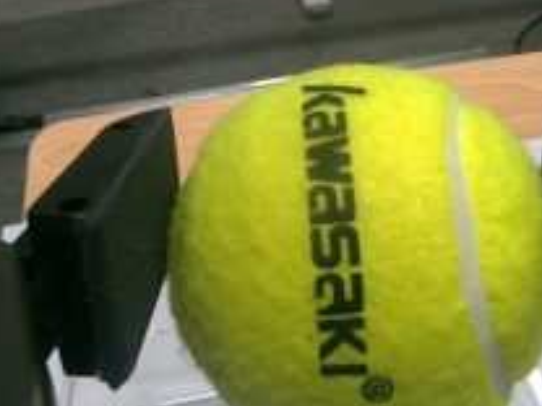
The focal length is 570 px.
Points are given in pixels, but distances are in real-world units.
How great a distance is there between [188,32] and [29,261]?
151.0 cm

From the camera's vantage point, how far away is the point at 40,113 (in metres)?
1.35

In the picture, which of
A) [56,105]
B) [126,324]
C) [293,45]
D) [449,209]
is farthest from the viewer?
[293,45]

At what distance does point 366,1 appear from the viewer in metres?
1.56

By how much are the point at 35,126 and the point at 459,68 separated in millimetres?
1118

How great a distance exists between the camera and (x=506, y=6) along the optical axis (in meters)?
1.53

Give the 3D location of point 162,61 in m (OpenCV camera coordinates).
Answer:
(-0.267, -0.357, 1.446)

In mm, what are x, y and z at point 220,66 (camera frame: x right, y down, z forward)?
(-123, -341, 1425)

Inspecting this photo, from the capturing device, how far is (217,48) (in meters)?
1.47

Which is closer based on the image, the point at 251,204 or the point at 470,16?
the point at 251,204

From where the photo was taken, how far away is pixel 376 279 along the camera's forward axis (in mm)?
63

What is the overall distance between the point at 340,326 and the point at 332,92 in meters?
0.03

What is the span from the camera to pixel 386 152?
0.07m

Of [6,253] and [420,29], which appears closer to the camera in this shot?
[6,253]

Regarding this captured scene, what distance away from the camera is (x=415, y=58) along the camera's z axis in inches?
55.45

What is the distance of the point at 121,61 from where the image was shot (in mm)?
1451

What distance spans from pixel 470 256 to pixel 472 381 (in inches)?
0.62

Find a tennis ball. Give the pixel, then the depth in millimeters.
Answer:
(363, 264), 63 millimeters
